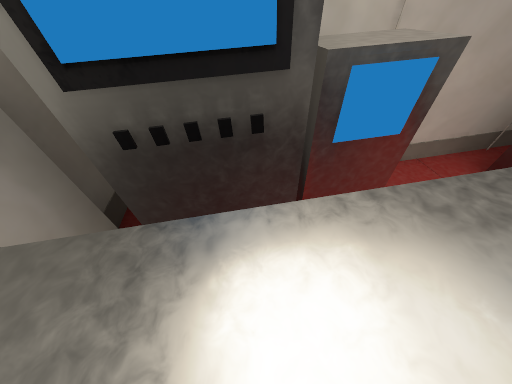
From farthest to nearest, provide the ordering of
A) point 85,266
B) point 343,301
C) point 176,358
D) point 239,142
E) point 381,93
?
point 381,93 > point 239,142 > point 85,266 > point 343,301 > point 176,358

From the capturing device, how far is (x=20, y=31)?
1.551 feet

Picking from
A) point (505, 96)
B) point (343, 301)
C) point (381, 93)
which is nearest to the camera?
point (343, 301)

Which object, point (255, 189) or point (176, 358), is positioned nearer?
point (176, 358)

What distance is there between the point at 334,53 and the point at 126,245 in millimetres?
1079

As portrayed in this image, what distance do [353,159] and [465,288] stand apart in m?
1.04

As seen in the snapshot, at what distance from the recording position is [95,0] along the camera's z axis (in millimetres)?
451

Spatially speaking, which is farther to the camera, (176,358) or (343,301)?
(343,301)

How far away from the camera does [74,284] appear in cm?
42.9

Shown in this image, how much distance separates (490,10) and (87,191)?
10.691 ft

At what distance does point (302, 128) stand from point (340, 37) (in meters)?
0.69

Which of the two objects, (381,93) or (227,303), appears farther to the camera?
(381,93)

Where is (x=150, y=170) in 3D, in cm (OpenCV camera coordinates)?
(-46.8, -9.5, 84.4)

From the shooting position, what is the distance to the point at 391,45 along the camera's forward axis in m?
0.86

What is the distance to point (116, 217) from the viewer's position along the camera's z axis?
1754 millimetres

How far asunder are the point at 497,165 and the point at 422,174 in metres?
0.64

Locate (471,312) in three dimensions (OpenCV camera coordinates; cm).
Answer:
(40.0, 22.4, 35.3)

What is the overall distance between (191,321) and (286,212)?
33.5 centimetres

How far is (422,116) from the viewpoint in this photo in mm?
1148

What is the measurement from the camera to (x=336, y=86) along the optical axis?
94.6cm

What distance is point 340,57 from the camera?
86.0 centimetres

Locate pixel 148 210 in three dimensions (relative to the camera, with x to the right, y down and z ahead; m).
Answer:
(-0.571, 0.098, 1.009)

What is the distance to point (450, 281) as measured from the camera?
0.39 metres
